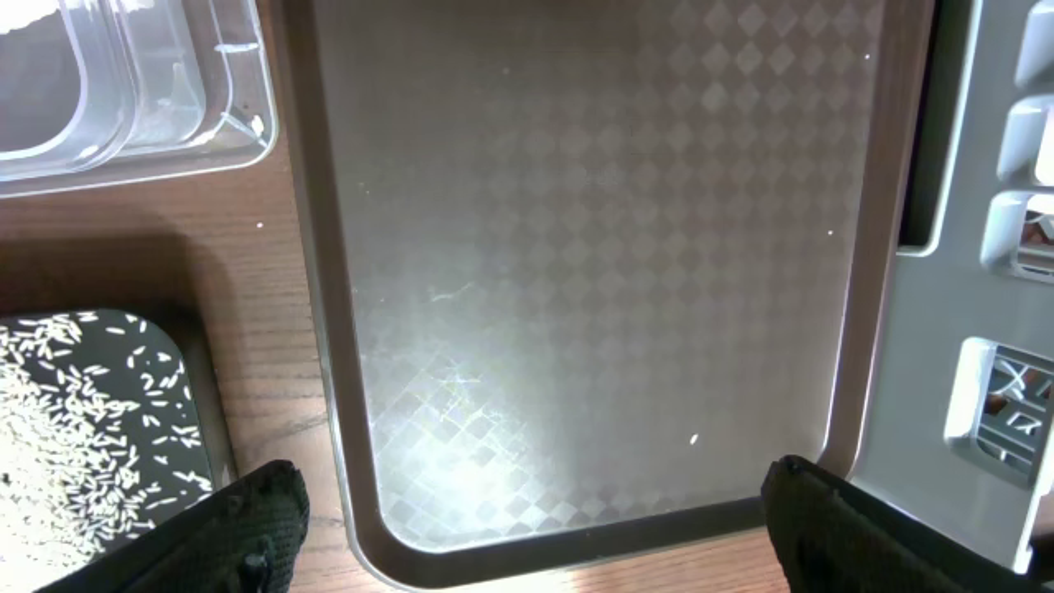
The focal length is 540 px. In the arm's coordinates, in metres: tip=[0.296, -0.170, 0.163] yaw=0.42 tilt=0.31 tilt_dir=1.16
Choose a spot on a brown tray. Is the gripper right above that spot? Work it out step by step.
Brown tray: pixel (583, 165)
Where the gripper would land: (445, 282)
Offset right in the image ≈ 0.066 m
Offset up in the image ≈ 0.055 m
Image right, in the arm's axes = (cos(yaw), sin(yaw)) = (cos(0.42), sin(0.42)) = (0.913, 0.408)
Image up, in the arm's axes = (-sin(yaw), cos(yaw)) = (-0.408, 0.913)
Move = offset right × image right + offset up × image up = 0.066 × (0.913, 0.408) + 0.055 × (-0.408, 0.913) = (0.038, 0.077) m
Goal = tip + move = (0.296, -0.170) + (0.038, 0.077) = (0.334, -0.093) m
Length of the move = √(0.038² + 0.077²) = 0.086 m
Lined up (within 0.02 m)? 0.086 ≥ 0.02, so no
